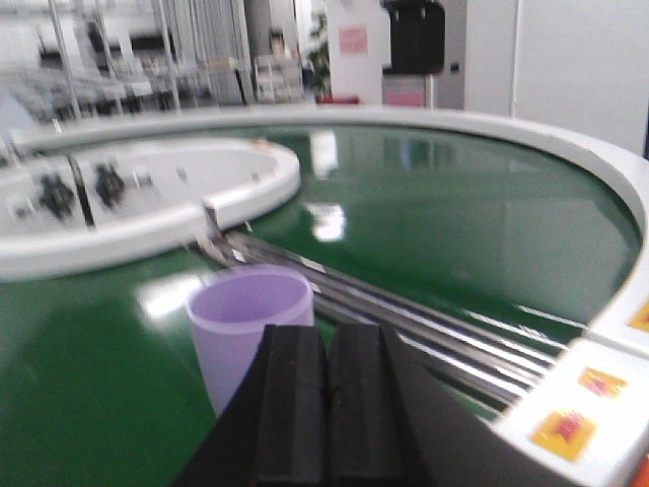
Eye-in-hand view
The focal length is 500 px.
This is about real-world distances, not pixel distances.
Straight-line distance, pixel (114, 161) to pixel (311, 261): 0.700 metres.
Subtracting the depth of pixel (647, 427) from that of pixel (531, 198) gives 0.467 metres.
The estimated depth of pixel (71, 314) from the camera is 0.528 metres.
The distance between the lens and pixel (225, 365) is 0.287 metres.
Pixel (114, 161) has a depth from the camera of 1.112 metres.
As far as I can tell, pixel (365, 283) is 0.543 metres from the camera.
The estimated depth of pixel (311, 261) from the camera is 0.606 metres.
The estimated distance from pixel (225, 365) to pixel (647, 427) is 0.236 metres.
